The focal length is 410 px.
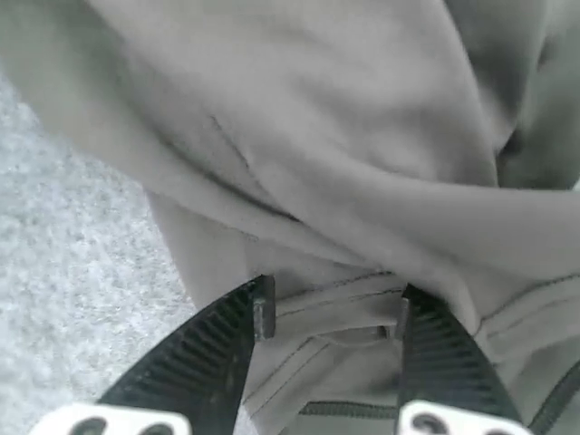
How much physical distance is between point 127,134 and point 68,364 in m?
0.111

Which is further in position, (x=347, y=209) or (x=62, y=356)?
(x=62, y=356)

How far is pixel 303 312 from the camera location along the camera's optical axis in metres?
0.139

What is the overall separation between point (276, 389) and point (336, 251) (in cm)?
6.0

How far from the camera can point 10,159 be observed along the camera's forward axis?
5.28 inches

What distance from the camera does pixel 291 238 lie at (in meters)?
0.131

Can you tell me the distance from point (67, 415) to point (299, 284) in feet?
0.266

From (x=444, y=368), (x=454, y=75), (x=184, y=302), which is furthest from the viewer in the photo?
(x=184, y=302)

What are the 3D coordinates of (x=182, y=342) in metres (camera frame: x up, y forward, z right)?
(-0.029, 0.097, -0.028)

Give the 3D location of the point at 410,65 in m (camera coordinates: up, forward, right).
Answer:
(0.041, 0.111, 0.030)

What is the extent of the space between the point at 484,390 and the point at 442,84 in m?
0.077

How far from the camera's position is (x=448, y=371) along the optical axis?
88 mm

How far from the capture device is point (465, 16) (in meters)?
0.108

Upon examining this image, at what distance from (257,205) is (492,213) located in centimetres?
6.9

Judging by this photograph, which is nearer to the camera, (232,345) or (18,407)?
(232,345)

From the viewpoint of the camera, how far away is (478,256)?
0.398 feet

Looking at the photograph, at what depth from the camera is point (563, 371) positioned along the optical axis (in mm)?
140

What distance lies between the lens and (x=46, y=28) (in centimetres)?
11.2

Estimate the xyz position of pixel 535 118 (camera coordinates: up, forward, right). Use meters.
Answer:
(0.029, 0.120, 0.069)

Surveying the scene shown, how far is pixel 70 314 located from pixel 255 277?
3.17 inches

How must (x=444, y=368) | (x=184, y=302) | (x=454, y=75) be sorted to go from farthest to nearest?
1. (x=184, y=302)
2. (x=454, y=75)
3. (x=444, y=368)

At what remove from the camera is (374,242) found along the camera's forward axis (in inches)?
4.90
